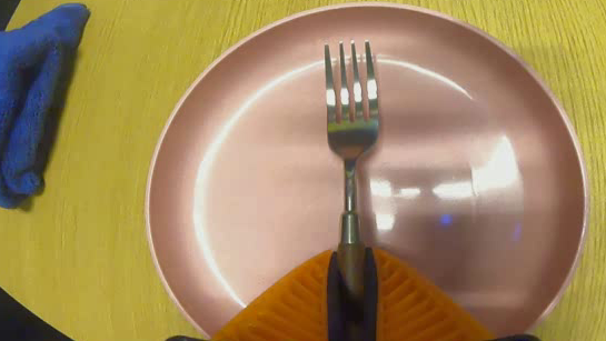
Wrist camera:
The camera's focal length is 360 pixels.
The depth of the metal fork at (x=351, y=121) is 16 centimeters.
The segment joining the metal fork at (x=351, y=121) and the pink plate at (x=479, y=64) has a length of 7 centimeters.
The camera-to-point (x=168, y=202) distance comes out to 18 centimeters.
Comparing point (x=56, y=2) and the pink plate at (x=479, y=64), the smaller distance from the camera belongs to the pink plate at (x=479, y=64).
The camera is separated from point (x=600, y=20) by 14 centimeters.
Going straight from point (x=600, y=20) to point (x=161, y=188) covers 27 centimeters.
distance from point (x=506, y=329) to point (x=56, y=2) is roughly 48 centimeters
